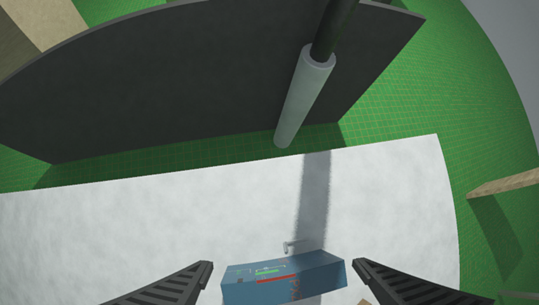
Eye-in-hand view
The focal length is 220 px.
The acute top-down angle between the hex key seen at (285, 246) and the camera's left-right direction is 9°.
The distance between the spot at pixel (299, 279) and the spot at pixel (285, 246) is 111 mm.
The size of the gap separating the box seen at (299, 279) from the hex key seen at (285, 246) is 11 mm.
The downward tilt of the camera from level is 73°.
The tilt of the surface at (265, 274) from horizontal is 90°.
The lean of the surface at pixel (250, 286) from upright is 90°.
